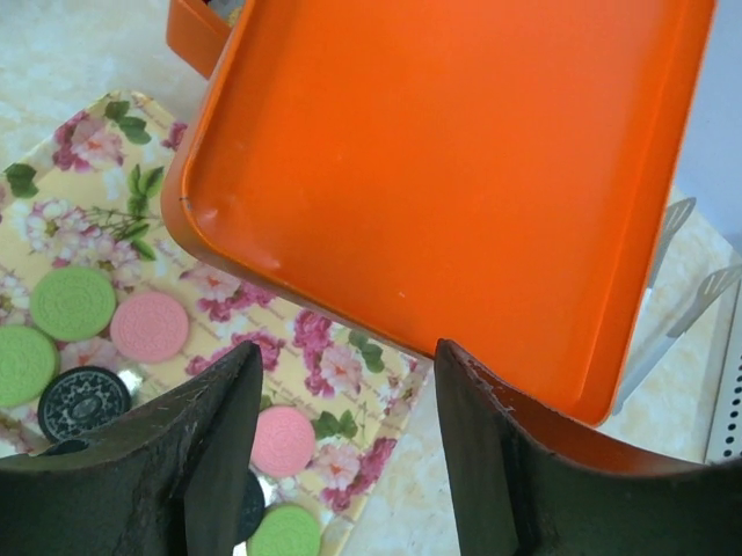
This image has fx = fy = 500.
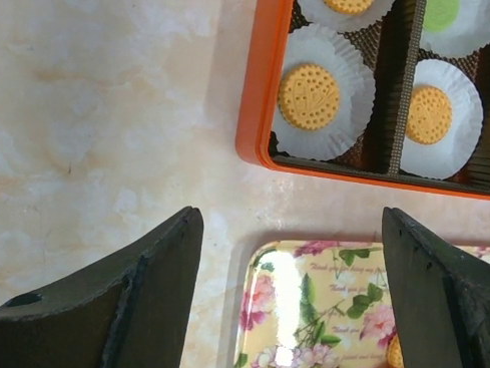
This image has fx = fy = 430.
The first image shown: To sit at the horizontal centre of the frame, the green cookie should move right.
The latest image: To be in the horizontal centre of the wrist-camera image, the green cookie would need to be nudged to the left.
